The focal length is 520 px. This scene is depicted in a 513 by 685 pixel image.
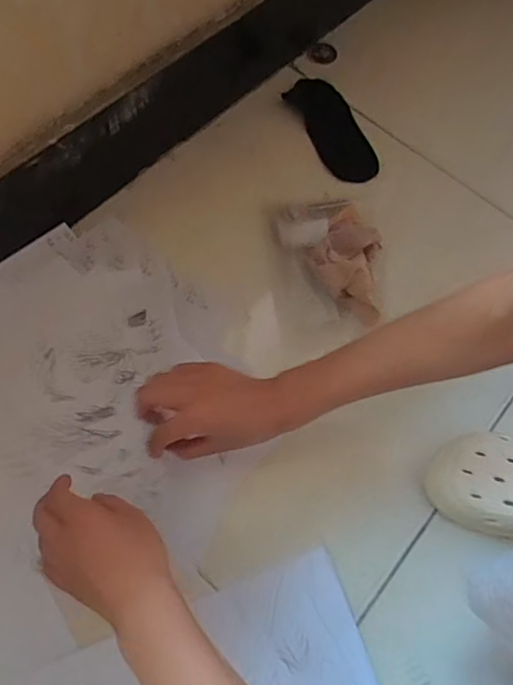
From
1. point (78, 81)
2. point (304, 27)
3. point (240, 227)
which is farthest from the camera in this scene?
point (304, 27)

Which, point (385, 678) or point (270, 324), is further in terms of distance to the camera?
point (270, 324)

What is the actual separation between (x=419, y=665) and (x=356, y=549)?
11.3 centimetres

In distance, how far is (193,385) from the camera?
1.452 ft

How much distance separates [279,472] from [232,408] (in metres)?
0.16

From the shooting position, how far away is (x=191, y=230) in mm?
666

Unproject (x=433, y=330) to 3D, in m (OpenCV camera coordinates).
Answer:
(0.128, -0.009, 0.374)

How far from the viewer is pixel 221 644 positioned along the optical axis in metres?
0.47

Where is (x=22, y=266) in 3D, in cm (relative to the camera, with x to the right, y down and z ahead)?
(-27.0, -8.7, 59.5)

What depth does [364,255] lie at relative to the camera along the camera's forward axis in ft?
2.00

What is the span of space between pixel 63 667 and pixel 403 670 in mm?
307

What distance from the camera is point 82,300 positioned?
0.60 meters

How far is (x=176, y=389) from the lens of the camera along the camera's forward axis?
44.1 cm

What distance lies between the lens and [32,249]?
0.61 metres

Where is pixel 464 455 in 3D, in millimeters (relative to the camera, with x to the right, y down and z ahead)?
(213, 116, 531)

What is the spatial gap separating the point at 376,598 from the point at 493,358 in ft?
0.90

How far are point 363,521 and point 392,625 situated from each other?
0.316 feet

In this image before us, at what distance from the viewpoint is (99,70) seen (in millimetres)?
554

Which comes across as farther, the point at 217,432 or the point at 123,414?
the point at 123,414

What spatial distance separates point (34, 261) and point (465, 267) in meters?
0.56

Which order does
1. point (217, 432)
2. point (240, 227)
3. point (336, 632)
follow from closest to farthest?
1. point (217, 432)
2. point (336, 632)
3. point (240, 227)

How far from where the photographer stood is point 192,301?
614 mm
